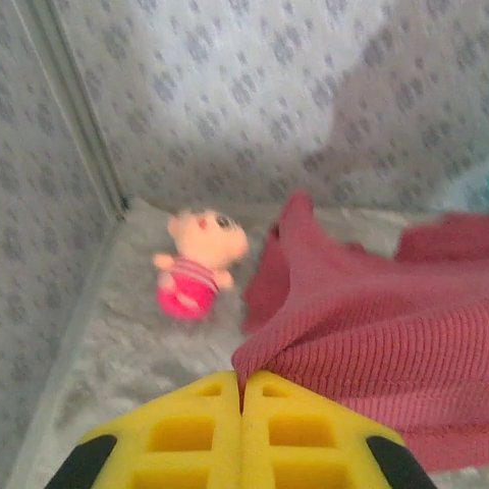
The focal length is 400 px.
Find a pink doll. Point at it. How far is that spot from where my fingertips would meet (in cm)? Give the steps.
Where the fingertips would meet: pixel (240, 395), depth ≈ 9.3 cm
Pink doll: pixel (211, 241), depth ≈ 58.8 cm
Ahead = object depth − fingertip depth = 58.8 − 9.3 = 49.5 cm
Right of the fingertips ≈ -3.6 cm
Down from the fingertips ≈ -4.0 cm
Straight-line distance = √(ahead² + right² + down²) = √(49.5² + (-3.6)² + (-4.0)²) = 49.8 cm
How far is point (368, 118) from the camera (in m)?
0.588
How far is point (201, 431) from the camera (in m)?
0.072
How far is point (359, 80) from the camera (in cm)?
54.4
